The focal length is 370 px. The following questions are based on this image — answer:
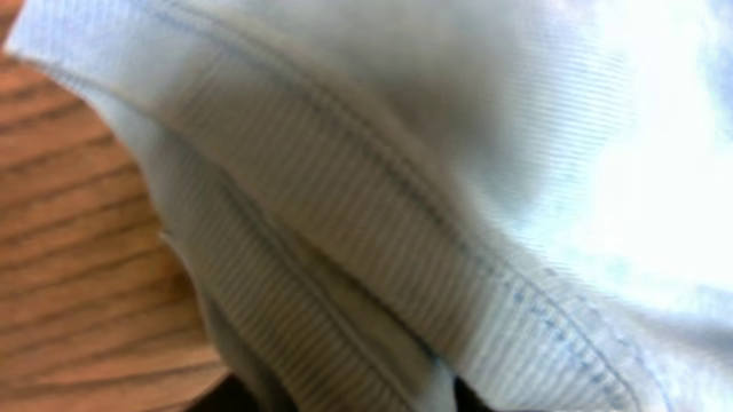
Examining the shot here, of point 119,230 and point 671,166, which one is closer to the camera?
point 119,230

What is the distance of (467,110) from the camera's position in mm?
103

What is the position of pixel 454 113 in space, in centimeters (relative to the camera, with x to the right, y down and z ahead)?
(2.5, -2.5, 10.3)

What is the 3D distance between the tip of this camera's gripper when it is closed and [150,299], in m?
0.057

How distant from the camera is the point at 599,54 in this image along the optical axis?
0.106 metres

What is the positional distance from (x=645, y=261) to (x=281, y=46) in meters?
0.128

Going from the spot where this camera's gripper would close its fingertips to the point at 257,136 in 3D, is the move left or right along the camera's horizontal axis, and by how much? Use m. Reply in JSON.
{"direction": "left", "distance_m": 0.025}

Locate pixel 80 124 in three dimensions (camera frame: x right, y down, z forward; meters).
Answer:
(-0.068, -0.019, 0.089)

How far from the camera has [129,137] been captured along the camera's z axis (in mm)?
90

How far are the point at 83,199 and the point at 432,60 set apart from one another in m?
0.096

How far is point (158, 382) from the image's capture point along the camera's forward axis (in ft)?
0.333

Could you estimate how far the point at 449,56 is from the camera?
0.330ft

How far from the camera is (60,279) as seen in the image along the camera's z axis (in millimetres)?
94

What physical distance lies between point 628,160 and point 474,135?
0.165ft

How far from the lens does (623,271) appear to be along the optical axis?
11.8 centimetres

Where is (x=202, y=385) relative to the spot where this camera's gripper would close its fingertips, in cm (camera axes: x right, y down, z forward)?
(-4.5, 1.6, 0.8)

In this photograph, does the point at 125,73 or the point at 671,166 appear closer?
the point at 125,73

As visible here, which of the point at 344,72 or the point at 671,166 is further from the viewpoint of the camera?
the point at 671,166

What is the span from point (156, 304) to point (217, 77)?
61 millimetres

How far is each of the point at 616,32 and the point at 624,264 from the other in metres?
0.071

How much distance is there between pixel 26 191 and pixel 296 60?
0.073 meters

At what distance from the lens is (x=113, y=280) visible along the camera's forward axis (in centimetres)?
9.6

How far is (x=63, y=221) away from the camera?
0.300 feet

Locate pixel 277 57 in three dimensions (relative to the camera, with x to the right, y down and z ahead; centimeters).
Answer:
(-2.0, -3.5, 8.9)
